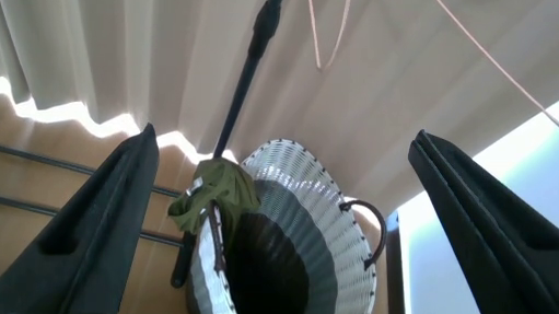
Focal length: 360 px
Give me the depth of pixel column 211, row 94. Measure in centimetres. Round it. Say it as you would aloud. One hundred five centimetres.
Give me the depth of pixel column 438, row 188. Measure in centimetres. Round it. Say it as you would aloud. Sixteen centimetres.
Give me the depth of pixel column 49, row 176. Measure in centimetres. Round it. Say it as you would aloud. One hundred centimetres.
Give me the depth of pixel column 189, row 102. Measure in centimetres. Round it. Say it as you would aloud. One hundred ten centimetres.
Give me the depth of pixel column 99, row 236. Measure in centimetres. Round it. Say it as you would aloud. Twelve centimetres.
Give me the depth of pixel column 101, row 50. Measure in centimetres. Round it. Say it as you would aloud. Ninety centimetres.
